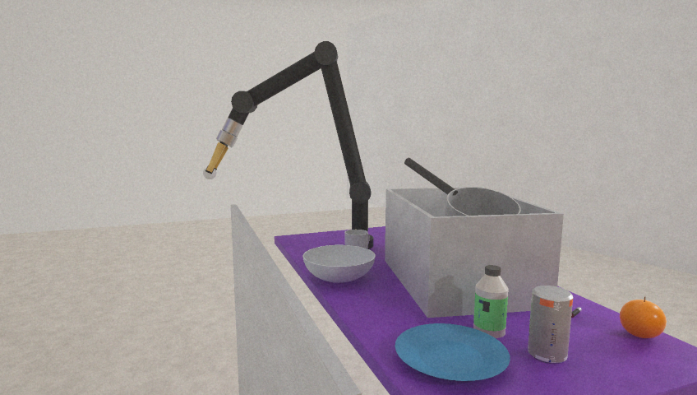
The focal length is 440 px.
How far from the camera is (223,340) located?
93.33 inches

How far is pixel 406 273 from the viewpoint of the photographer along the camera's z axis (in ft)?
3.640

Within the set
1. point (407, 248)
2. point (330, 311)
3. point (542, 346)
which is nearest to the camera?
point (542, 346)

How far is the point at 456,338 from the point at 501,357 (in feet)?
0.333

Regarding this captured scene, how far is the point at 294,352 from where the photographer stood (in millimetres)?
701

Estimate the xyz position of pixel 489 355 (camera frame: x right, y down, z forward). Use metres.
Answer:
(0.250, 0.280, 0.784)

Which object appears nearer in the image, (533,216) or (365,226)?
(533,216)

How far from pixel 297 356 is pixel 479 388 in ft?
0.965

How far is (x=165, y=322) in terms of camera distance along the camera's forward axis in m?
2.582

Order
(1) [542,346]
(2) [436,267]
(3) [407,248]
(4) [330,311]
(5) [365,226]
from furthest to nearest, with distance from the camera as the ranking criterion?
(5) [365,226]
(3) [407,248]
(4) [330,311]
(2) [436,267]
(1) [542,346]

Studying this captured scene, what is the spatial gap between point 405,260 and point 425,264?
0.514ft

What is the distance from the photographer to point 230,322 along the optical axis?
8.476ft

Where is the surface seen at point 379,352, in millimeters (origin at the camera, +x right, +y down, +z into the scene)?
(56, 284, 811)

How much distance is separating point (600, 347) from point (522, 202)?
1.267 feet

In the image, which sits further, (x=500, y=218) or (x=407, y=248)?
(x=407, y=248)

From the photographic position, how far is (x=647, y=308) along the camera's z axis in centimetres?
84.6

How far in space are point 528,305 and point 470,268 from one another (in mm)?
170

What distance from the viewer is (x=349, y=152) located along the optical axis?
141.1 centimetres

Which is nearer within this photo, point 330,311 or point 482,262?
point 482,262

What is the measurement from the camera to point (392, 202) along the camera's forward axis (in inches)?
48.52

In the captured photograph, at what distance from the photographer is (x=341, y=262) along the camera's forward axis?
126.7 centimetres

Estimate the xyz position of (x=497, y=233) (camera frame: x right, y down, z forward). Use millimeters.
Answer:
(319, 76, 944)

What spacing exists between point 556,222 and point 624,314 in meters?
0.218
